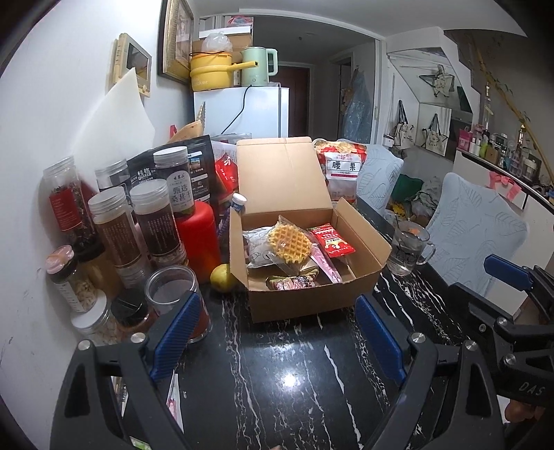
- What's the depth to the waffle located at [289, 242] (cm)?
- The camera is 41.3 cm from the waffle located at [289, 242].
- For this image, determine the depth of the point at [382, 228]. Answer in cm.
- Estimated at 62.0 cm.
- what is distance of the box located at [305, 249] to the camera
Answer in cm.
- Roughly 41.8 cm.
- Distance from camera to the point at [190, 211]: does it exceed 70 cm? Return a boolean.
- False
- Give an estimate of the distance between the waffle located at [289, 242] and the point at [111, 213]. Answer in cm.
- My estimate is 31.4 cm.
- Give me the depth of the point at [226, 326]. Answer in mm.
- The camera is 341 mm from the point at [226, 326].
